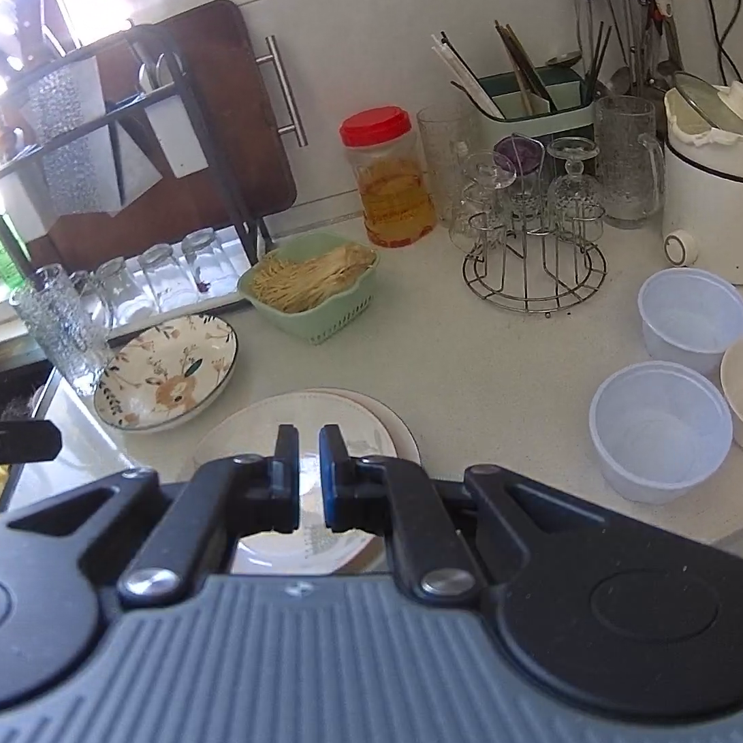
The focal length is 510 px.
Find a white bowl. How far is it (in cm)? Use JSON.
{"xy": [658, 421], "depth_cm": 33.2}
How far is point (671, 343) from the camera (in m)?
0.336
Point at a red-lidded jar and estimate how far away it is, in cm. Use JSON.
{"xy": [378, 138], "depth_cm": 58.1}
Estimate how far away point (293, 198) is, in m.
0.642
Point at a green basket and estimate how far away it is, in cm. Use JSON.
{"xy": [318, 323], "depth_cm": 51.1}
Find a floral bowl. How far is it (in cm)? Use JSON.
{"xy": [174, 369], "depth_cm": 57.5}
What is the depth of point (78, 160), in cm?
52.3
